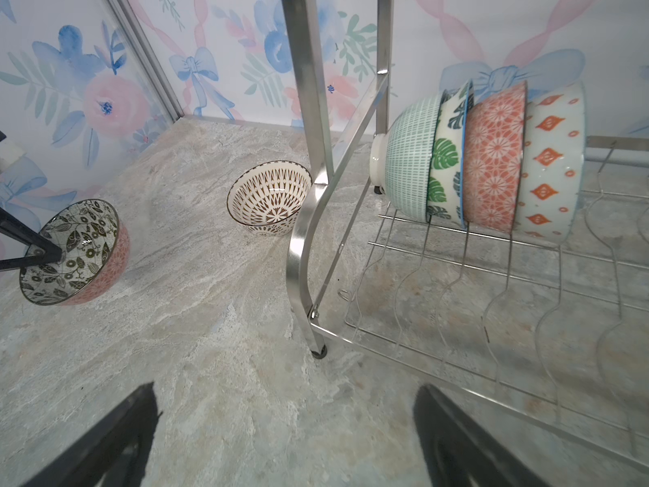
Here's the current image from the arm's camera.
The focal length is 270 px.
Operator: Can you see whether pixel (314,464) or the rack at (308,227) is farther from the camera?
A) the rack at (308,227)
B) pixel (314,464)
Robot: B) pixel (314,464)
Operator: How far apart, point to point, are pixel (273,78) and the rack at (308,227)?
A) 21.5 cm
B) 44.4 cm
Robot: B) 44.4 cm
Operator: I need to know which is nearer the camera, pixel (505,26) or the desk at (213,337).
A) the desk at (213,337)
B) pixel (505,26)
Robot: A) the desk at (213,337)
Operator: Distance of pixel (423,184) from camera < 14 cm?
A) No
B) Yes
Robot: A) No
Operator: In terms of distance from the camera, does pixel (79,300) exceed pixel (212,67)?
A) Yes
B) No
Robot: B) No
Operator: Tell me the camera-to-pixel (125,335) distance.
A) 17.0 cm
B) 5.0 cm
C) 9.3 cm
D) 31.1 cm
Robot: D) 31.1 cm
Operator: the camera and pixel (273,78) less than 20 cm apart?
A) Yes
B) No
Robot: B) No
